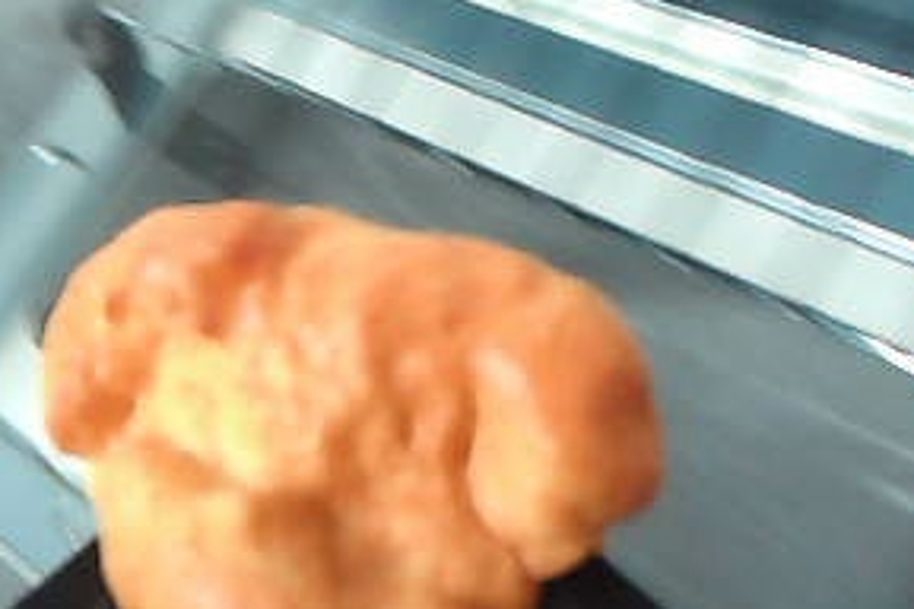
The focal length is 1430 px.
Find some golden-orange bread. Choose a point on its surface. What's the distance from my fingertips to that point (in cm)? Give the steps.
Where the fingertips would meet: pixel (335, 561), depth ≈ 12.3 cm
Golden-orange bread: pixel (350, 426), depth ≈ 9.4 cm
Ahead = object depth − fingertip depth = 9.4 − 12.3 = -2.9 cm
Right of the fingertips ≈ 0.1 cm
Down from the fingertips ≈ -1.6 cm
Distance = √(ahead² + right² + down²) = √((-2.9)² + 0.1² + (-1.6)²) = 3.3 cm
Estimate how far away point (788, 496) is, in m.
0.295
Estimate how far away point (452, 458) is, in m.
0.094
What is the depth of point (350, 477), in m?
0.094
